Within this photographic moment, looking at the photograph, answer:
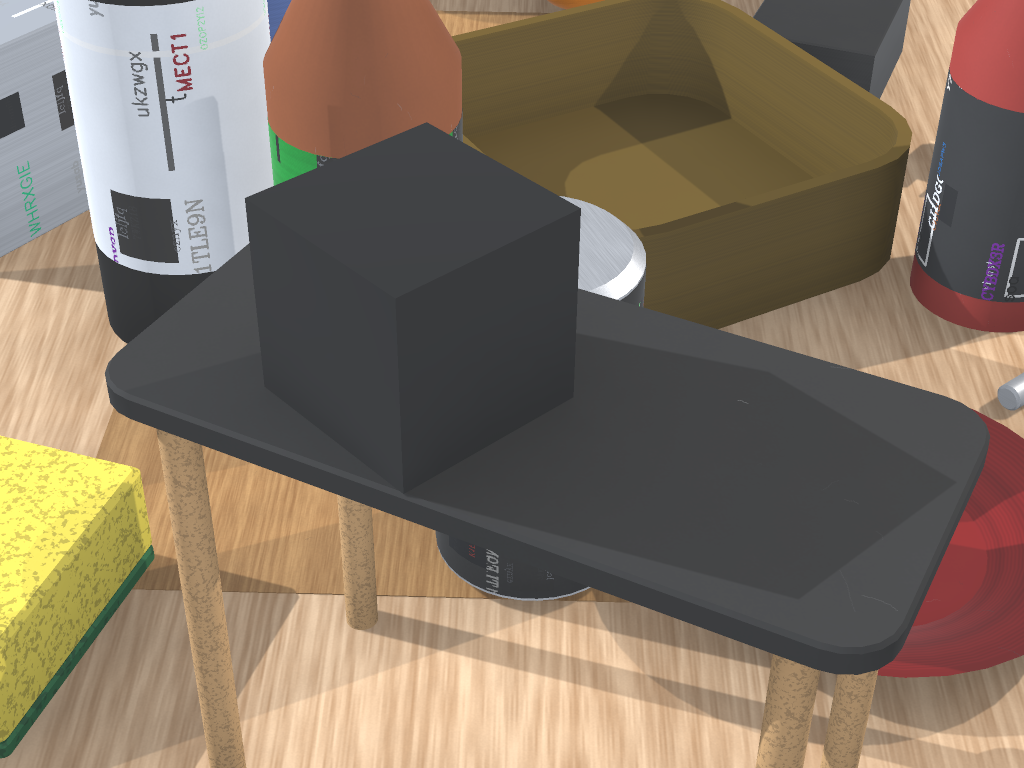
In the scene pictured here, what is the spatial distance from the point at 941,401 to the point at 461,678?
195mm

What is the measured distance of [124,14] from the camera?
0.562m

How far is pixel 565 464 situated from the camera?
374mm

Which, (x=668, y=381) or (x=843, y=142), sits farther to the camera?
(x=843, y=142)

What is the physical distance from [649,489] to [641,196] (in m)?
0.397

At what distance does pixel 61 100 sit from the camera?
70.2 cm

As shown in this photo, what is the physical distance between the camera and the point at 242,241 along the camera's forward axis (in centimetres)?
62.9

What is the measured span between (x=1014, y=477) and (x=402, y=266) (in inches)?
12.39

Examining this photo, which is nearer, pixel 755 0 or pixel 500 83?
pixel 500 83

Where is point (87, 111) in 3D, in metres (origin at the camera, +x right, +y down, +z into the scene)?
(-0.154, -0.099, 0.596)

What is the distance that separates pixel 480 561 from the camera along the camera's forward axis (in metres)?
0.536

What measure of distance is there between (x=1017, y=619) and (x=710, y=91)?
0.371 m

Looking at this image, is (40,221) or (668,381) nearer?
(668,381)

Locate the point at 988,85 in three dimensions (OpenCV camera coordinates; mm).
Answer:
(179, -112, 615)

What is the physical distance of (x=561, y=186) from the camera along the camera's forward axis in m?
0.754

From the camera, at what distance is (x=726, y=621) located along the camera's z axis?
33.9cm

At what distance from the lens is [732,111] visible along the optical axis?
0.805 m

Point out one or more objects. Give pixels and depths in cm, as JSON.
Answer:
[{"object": "block", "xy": [415, 300], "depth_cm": 33.8}]
